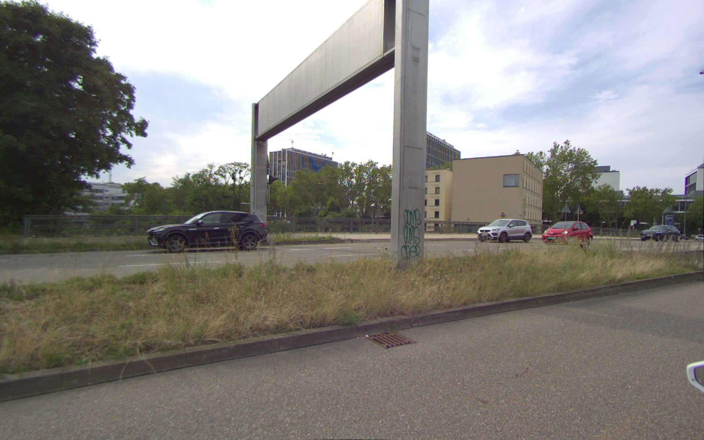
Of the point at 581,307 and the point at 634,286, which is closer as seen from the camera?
the point at 581,307

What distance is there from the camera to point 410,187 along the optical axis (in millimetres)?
8314

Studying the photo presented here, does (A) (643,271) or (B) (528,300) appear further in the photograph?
(A) (643,271)

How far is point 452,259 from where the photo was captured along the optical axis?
9.55 meters

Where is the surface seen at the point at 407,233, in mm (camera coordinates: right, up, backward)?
(1204, -228, -8305)

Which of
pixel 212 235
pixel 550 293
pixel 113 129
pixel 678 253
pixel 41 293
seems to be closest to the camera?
pixel 41 293

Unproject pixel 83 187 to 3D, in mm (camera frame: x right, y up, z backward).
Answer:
(-16975, 2082, -22574)

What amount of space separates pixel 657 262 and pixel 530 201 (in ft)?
231

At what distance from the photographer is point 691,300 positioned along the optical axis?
749 centimetres

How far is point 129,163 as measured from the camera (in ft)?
73.2

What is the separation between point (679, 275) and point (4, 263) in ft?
61.5

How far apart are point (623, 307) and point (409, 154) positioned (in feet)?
16.8

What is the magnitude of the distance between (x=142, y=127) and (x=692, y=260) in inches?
1077

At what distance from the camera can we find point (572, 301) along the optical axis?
712cm

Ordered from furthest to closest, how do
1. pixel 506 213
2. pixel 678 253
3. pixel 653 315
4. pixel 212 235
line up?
1. pixel 506 213
2. pixel 212 235
3. pixel 678 253
4. pixel 653 315

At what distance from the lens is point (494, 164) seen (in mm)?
67109

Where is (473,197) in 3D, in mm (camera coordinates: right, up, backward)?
(22806, 4564, -69324)

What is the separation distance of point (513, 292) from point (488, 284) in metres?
0.61

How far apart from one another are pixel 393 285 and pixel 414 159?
3.24 m

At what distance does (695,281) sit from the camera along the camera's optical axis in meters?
10.1

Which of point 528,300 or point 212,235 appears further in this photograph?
point 212,235

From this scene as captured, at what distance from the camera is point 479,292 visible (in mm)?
6511

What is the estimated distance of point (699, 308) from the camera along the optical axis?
22.1 feet
